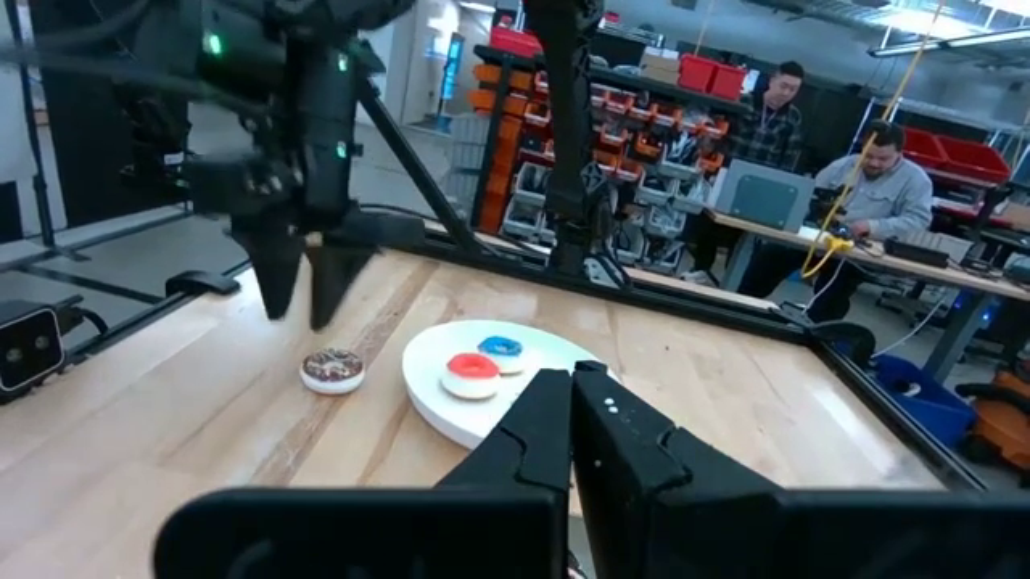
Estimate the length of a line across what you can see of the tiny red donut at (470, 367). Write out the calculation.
Real span: about 4.2 cm
Edges: (448, 366), (498, 366)
Span in pixels = 498 - 448 = 50 px
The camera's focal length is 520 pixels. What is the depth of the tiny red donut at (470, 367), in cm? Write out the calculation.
Depth = focal length * real span / span in pixels = 520 * 4.2 / 50 = 43.7 cm
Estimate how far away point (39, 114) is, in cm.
197.5
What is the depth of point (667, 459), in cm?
6.4
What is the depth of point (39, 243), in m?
2.079
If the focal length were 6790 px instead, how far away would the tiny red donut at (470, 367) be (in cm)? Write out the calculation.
Depth = focal length * real span / span in pixels = 6790 * 4.2 / 50 = 570.4 cm
